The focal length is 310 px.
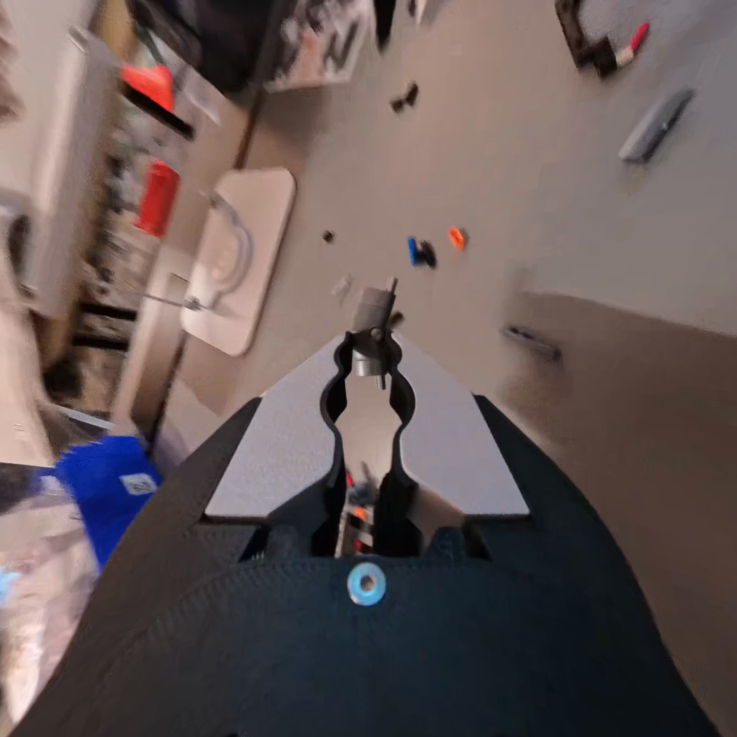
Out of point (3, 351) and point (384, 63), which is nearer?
point (3, 351)

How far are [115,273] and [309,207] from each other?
339.4 centimetres

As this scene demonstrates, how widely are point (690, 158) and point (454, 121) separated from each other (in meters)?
0.157

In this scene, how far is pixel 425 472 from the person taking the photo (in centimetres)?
7.2

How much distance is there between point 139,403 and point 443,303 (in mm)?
528

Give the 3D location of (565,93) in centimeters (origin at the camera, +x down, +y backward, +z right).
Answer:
(-18.1, -20.4, 12.9)

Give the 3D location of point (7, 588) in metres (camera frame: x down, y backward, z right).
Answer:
(0.193, -0.277, -0.318)

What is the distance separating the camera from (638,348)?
0.564 ft

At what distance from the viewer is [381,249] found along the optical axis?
0.276 meters

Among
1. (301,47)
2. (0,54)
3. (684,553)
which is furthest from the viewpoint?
(301,47)

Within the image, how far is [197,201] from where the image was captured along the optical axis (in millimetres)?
474

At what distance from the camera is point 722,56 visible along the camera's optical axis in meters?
0.163

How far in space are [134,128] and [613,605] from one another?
13.986 ft

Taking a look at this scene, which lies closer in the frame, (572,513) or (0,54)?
(572,513)

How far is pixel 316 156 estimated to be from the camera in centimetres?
33.5

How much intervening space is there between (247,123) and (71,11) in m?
0.208

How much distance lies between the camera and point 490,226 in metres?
0.224

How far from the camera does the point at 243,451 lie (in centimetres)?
7.7

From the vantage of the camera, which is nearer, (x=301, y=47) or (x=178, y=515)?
(x=178, y=515)

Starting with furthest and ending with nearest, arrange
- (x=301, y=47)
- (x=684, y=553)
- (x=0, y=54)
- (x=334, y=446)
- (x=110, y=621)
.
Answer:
1. (x=301, y=47)
2. (x=0, y=54)
3. (x=684, y=553)
4. (x=334, y=446)
5. (x=110, y=621)

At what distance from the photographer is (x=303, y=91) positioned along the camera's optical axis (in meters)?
0.357

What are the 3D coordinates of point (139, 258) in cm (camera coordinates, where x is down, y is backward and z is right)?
(-90.0, -254.3, -186.4)

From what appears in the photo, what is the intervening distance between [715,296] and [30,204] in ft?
1.454
